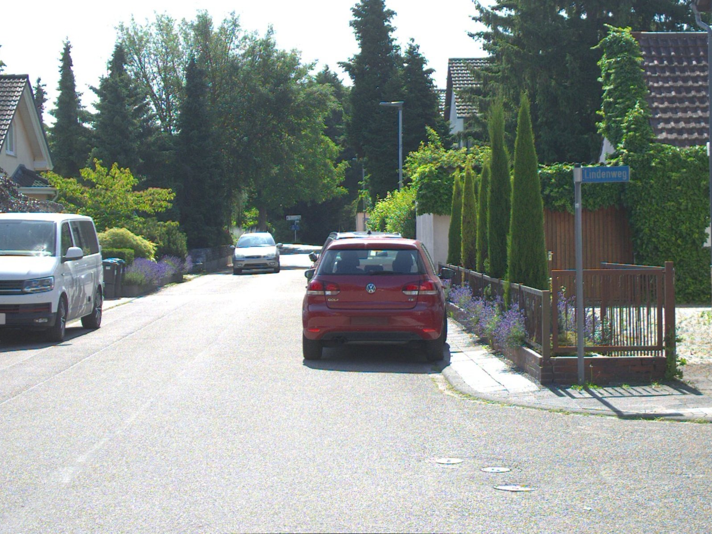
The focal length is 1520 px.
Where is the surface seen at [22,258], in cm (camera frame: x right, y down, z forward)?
(-494, -13, 2250)

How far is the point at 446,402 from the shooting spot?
568 inches

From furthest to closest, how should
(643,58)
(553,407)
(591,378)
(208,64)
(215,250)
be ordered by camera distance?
1. (208,64)
2. (215,250)
3. (643,58)
4. (591,378)
5. (553,407)

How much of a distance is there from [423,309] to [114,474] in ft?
27.5

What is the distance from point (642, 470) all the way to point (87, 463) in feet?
12.3

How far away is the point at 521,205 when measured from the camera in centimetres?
2002

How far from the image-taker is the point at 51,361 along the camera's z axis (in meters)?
19.6

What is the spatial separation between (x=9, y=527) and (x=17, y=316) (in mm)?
13810

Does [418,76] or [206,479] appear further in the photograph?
[418,76]

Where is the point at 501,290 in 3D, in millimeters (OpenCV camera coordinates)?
(1923, 305, 20206)

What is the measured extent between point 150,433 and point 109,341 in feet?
35.1

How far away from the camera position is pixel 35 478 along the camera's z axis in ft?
32.5

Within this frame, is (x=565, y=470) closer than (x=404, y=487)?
No

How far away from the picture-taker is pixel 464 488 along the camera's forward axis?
9.40 metres

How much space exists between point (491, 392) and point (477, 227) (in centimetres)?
943

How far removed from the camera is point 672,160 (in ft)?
95.7

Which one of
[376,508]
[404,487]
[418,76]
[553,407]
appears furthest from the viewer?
[418,76]

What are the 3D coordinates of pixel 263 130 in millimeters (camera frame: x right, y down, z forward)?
(-4123, -6040, 67688)

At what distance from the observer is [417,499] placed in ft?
29.5

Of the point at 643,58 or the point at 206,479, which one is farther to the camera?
the point at 643,58

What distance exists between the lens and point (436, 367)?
18.1 m

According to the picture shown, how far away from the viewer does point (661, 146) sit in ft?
96.7

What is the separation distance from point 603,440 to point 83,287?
1309 cm
